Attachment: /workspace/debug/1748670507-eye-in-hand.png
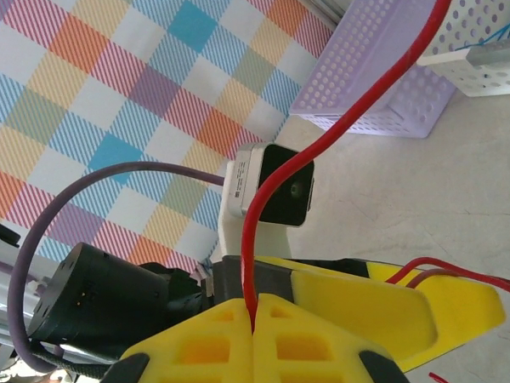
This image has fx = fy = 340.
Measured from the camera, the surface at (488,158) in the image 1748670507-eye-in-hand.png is 327 millimeters away.
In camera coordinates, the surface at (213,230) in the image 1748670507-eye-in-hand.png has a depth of 843 millimeters.
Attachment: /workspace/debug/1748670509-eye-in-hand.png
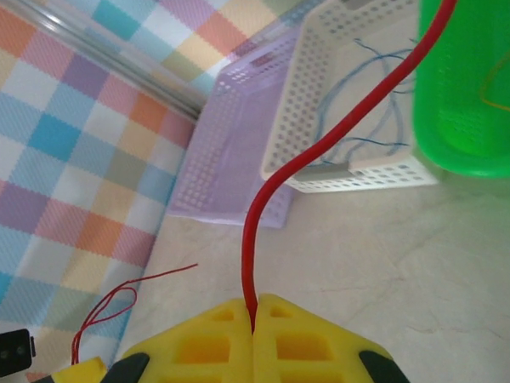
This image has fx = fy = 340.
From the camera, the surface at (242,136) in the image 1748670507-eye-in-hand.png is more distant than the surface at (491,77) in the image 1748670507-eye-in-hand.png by 513 millimeters.
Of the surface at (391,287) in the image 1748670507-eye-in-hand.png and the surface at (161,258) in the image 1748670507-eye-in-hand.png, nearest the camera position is the surface at (391,287) in the image 1748670507-eye-in-hand.png.
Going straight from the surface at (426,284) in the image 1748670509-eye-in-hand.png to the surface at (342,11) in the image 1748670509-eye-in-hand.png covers 404 millimeters.
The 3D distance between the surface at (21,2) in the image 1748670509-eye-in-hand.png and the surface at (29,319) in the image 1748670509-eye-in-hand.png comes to 683 millimeters.
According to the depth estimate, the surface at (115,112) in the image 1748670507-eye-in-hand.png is 722 millimeters from the camera.
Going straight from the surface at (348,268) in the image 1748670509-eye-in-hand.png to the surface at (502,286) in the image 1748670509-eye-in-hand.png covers 149 millimeters.
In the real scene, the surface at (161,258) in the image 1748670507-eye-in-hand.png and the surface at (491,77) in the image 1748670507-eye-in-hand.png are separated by 716 millimeters, point to point.
